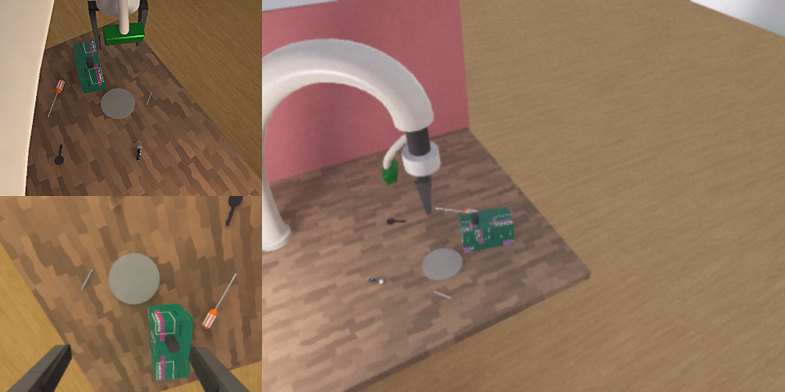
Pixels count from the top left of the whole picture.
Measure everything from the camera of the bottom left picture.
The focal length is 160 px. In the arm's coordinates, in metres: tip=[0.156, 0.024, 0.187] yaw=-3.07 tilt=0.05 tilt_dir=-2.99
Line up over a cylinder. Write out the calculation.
Cylinder: pixel (172, 343)
Spot straight below the gripper: (125, 278)
Gap right in the picture ≈ 0.076 m
Gap up in the picture ≈ -0.089 m
Picture right, in the arm's axes = (cos(yaw), sin(yaw)) = (cos(-3.07), sin(-3.07)) = (-0.997, -0.072)
Picture up, in the arm's axes = (-sin(yaw), cos(yaw)) = (0.072, -0.997)
Move = gap right · picture right + gap up · picture up = 0.076 · (-0.997, -0.072) + (-0.089) · (0.072, -0.997) = (-0.082, 0.083) m
Target = tip + move = (0.156, 0.024) + (-0.082, 0.083) = (0.074, 0.107) m
Length of the move = √((-0.082)² + 0.083²) = 0.117 m
Lined up to begin with (within 0.02 m)? 0.117 ≥ 0.02, so no
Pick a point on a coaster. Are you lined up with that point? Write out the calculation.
Coaster: pixel (134, 278)
Spot straight below the gripper: (125, 278)
Gap right in the picture ≈ 0.018 m
Gap up in the picture ≈ 0.001 m
Picture right, in the arm's axes = (cos(yaw), sin(yaw)) = (cos(-3.07), sin(-3.07)) = (-0.997, -0.072)
Picture up, in the arm's axes = (-sin(yaw), cos(yaw)) = (0.072, -0.997)
Move = gap right · picture right + gap up · picture up = 0.018 · (-0.997, -0.072) + 0.001 · (0.072, -0.997) = (-0.018, -0.002) m
Target = tip + move = (0.156, 0.024) + (-0.018, -0.002) = (0.138, 0.022) m
Length of the move = √((-0.018)² + (-0.002)²) = 0.018 m
Lined up (within 0.02 m)? 0.018 < 0.02, so yes
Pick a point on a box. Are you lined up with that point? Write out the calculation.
Box: pixel (164, 327)
Spot straight below the gripper: (125, 278)
Gap right in the picture ≈ 0.068 m
Gap up in the picture ≈ -0.072 m
Picture right, in the arm's axes = (cos(yaw), sin(yaw)) = (cos(-3.07), sin(-3.07)) = (-0.997, -0.072)
Picture up, in the arm's axes = (-sin(yaw), cos(yaw)) = (0.072, -0.997)
Move = gap right · picture right + gap up · picture up = 0.068 · (-0.997, -0.072) + (-0.072) · (0.072, -0.997) = (-0.073, 0.067) m
Target = tip + move = (0.156, 0.024) + (-0.073, 0.067) = (0.083, 0.091) m
Length of the move = √((-0.073)² + 0.067²) = 0.099 m
Lined up (within 0.02 m)? 0.099 ≥ 0.02, so no
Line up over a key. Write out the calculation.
Key: pixel (234, 203)
Spot straight below the gripper: (125, 278)
Gap right in the picture ≈ 0.193 m
Gap up in the picture ≈ 0.134 m
Picture right, in the arm's axes = (cos(yaw), sin(yaw)) = (cos(-3.07), sin(-3.07)) = (-0.997, -0.072)
Picture up, in the arm's axes = (-sin(yaw), cos(yaw)) = (0.072, -0.997)
Move = gap right · picture right + gap up · picture up = 0.193 · (-0.997, -0.072) + 0.134 · (0.072, -0.997) = (-0.183, -0.147) m
Target = tip + move = (0.156, 0.024) + (-0.183, -0.147) = (-0.027, -0.123) m
Length of the move = √((-0.183)² + (-0.147)²) = 0.235 m
Lined up to begin with (within 0.02 m)? 0.235 ≥ 0.02, so no
